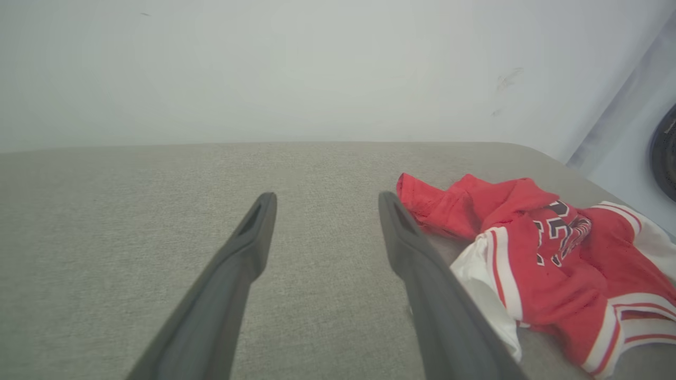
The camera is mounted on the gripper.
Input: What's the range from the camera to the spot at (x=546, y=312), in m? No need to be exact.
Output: 0.18m or so.
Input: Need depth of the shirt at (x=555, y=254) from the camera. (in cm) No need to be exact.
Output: I'd estimate 25cm.
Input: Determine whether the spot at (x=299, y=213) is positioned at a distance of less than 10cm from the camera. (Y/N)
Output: N.
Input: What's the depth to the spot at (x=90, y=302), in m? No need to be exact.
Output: Roughly 0.18m.
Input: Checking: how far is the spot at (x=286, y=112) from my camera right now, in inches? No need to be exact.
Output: I'd say 23in.
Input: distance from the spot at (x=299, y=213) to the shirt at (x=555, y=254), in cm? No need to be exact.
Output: Around 26cm, point to point.
